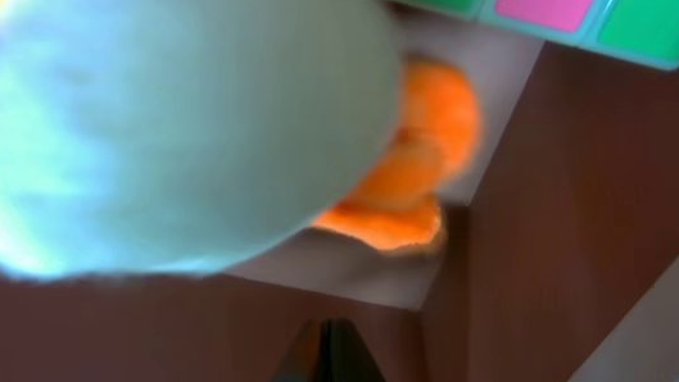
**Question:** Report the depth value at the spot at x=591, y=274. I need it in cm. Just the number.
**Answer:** 9.1

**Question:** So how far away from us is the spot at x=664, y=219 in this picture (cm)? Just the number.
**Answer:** 7.6

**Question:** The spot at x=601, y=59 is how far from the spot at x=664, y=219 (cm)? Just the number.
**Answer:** 4.4

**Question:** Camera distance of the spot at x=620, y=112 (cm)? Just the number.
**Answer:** 9.1

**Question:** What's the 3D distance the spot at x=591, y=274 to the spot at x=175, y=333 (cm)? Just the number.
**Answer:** 13.8

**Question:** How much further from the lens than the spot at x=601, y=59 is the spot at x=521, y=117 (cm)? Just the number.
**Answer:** 3.2

